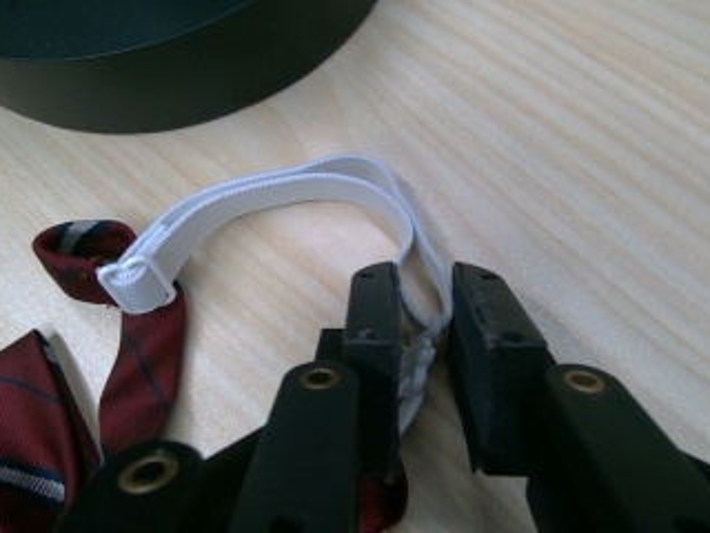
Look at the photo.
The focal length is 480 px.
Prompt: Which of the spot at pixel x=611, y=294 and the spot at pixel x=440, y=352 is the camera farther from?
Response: spot at pixel x=611, y=294

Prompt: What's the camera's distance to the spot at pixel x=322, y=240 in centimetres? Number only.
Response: 12.1

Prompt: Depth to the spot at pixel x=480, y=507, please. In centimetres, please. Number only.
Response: 10.1

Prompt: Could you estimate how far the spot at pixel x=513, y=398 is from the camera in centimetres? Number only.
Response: 7.0

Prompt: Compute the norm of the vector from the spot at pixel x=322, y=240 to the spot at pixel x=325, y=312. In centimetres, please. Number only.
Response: 1.8

